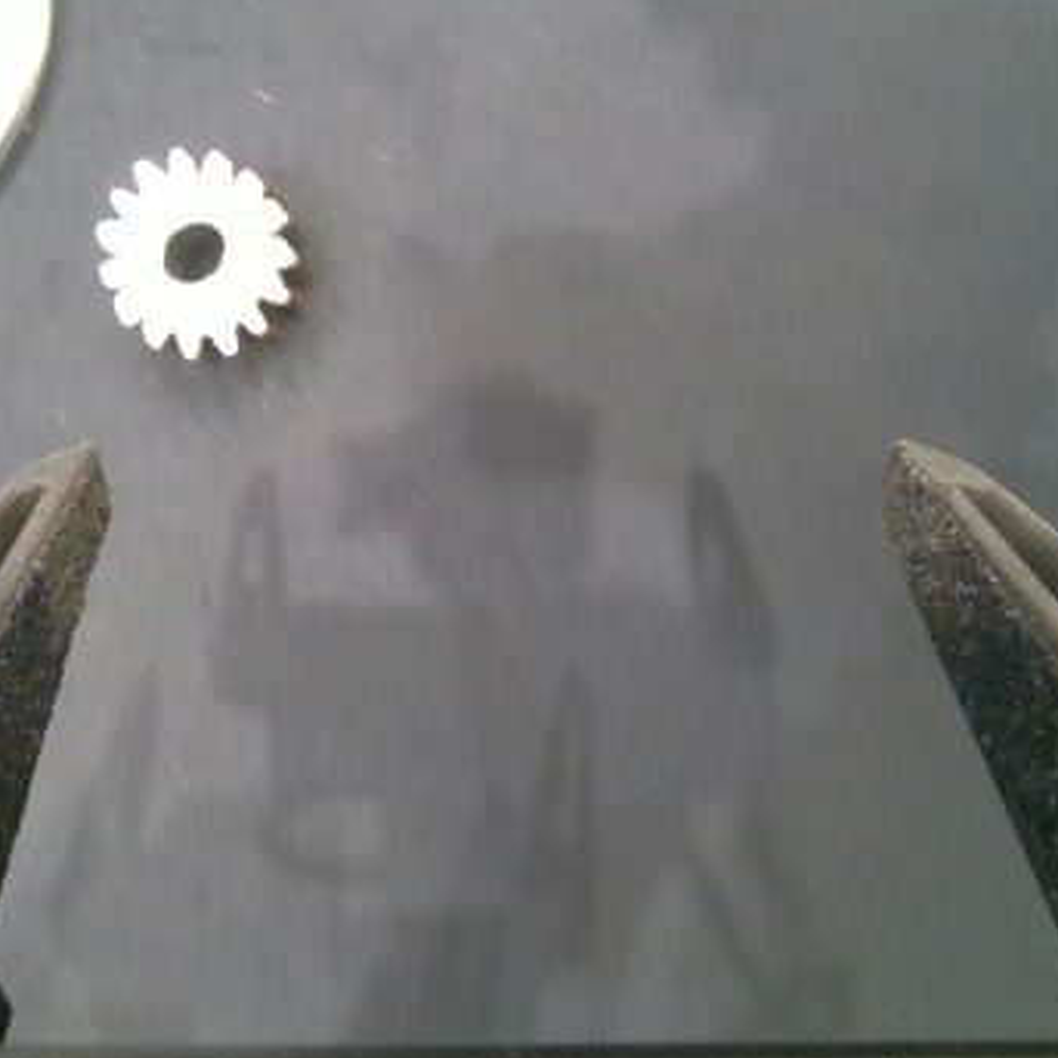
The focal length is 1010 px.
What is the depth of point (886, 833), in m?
0.241
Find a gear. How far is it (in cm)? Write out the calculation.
Pixel: (196, 245)
Opposite edges: (188, 155), (204, 340)
Apparent size = sqrt((204 - 188)^2 + (340 - 155)^2) = 186 px
Physical size: about 4.1 cm
Distance = focal length * physical size / apparent size = 1010 * 4.1 / 186 = 22.3 cm
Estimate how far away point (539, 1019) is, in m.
0.252
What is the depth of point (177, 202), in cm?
22.3
